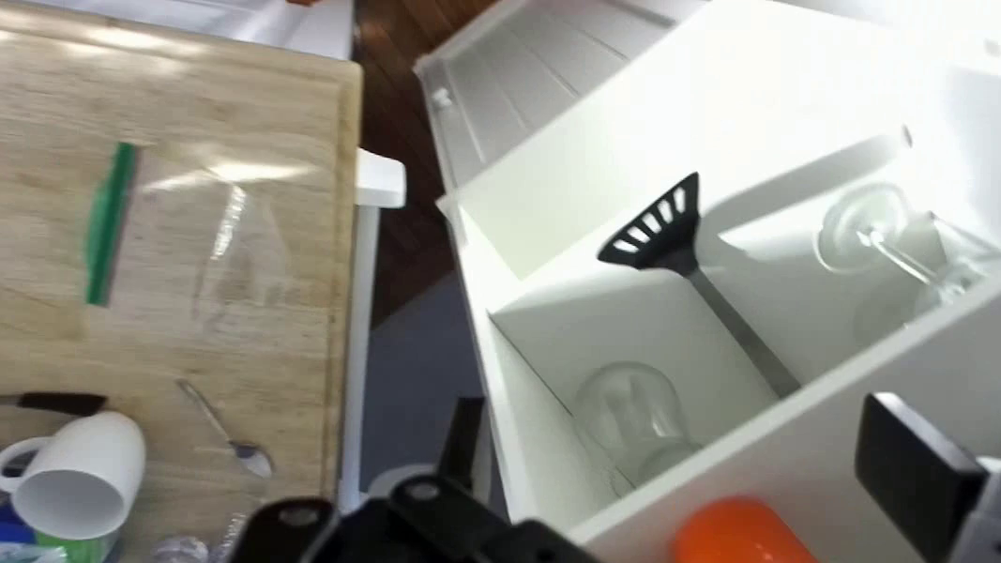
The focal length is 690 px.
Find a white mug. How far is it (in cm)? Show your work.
Pixel: (75, 489)
Edge pixels: (57, 432), (96, 536)
Apparent size = sqrt((96 - 57)^2 + (536 - 432)^2) = 111 px
Real size ≈ 10.9 cm
Distance from the camera = focal length * real size / apparent size = 690 * 10.9 / 111 = 67.8 cm
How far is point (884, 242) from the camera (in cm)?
59.2
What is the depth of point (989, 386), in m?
0.325
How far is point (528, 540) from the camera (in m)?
0.094
